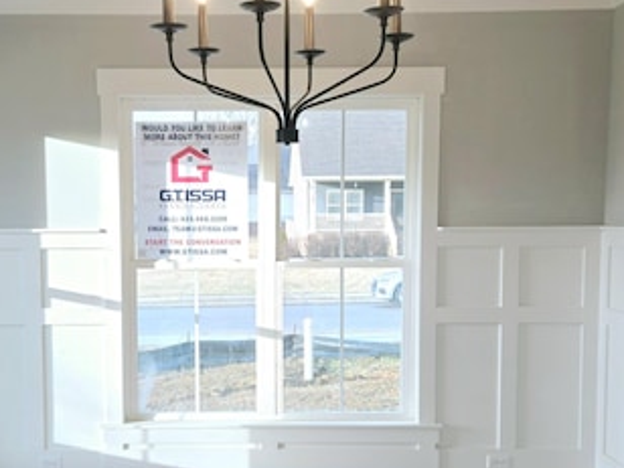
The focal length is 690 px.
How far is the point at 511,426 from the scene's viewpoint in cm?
391

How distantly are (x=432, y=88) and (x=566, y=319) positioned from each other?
146 cm

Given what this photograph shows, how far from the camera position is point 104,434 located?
145 inches

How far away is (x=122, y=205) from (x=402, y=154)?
5.14 ft

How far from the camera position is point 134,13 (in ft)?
11.9

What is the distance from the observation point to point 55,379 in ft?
12.0

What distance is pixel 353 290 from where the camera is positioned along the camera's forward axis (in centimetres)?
387

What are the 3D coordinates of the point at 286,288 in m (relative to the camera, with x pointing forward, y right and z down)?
(3.83, -0.15, 0.31)

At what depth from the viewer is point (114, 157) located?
363 centimetres

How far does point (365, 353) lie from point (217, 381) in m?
0.85

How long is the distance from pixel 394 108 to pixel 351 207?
0.59 metres

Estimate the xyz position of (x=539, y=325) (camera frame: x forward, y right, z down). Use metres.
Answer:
(3.91, 1.24, 0.51)

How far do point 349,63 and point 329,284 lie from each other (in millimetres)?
1203

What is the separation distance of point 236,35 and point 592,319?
248 centimetres

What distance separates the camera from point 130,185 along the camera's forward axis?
3687 mm

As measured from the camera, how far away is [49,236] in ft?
11.9

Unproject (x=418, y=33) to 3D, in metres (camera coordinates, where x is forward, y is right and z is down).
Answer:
(3.82, 0.56, -1.07)

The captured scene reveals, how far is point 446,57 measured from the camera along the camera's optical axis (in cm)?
382
